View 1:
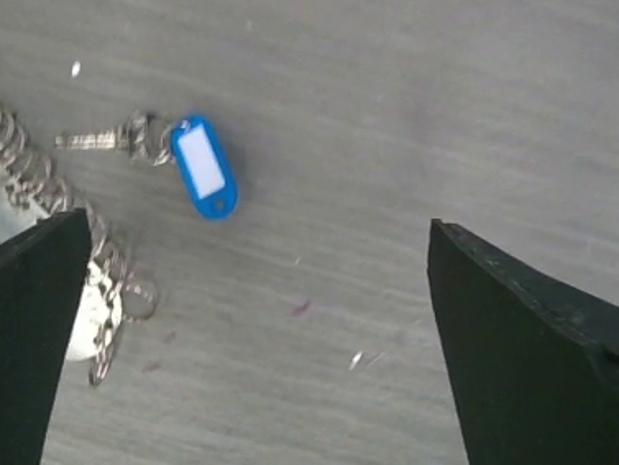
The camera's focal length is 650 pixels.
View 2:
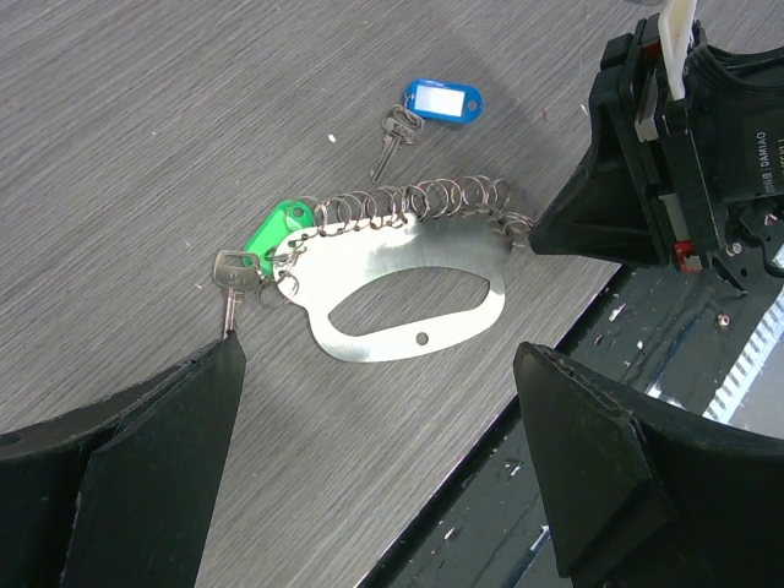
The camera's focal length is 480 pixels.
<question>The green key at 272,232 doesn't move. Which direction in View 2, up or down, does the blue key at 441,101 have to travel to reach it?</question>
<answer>Down</answer>
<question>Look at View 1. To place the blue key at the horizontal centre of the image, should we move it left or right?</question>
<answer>Right</answer>
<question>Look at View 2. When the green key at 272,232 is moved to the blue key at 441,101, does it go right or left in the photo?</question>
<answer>Right</answer>
